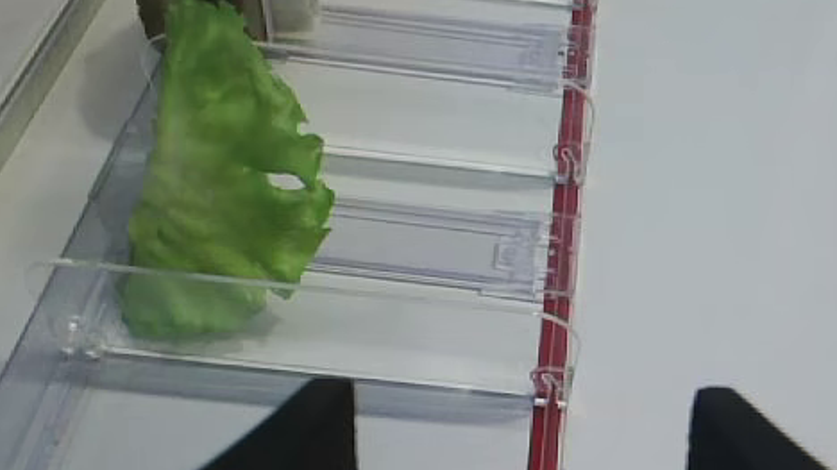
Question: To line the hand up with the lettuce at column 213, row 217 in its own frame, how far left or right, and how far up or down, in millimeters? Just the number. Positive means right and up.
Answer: [-105, -29]

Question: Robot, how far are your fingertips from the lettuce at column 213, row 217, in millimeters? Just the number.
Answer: 203

